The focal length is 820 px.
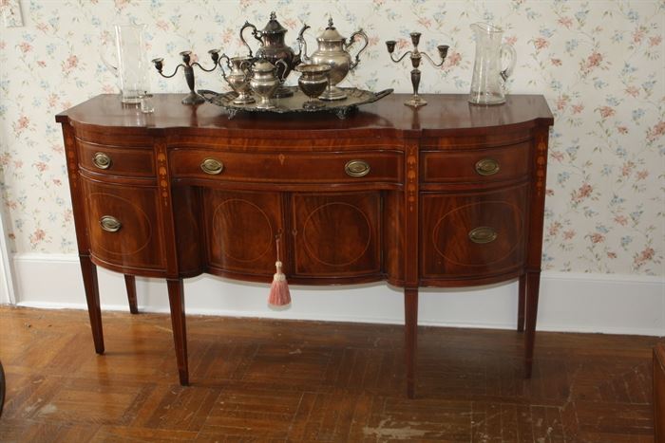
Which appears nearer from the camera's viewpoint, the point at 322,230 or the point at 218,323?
the point at 322,230

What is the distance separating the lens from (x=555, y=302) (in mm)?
3221

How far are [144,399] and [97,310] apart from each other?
1.49 feet

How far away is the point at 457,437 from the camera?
258cm

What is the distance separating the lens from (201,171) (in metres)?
2.64

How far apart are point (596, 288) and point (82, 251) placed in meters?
1.94

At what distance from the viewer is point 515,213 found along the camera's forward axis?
2.65 m

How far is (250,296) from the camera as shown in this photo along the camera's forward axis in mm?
3406

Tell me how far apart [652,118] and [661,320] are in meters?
0.79

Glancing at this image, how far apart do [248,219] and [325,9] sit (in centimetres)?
86

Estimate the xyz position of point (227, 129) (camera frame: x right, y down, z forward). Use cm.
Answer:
(-33, -29, 256)

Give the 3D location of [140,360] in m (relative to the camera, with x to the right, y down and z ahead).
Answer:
(-0.72, 0.52, 3.09)

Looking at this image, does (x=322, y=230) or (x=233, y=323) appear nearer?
(x=322, y=230)

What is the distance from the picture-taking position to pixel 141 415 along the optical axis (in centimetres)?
275

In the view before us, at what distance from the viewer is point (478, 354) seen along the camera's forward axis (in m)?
3.08

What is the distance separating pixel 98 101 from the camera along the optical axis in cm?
304

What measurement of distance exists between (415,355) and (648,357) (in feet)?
3.05

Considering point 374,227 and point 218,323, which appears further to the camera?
point 218,323

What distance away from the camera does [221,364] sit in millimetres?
3057

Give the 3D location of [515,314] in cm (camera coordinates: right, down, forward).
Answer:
(72, 37, 325)

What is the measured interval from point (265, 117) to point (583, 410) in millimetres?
1422
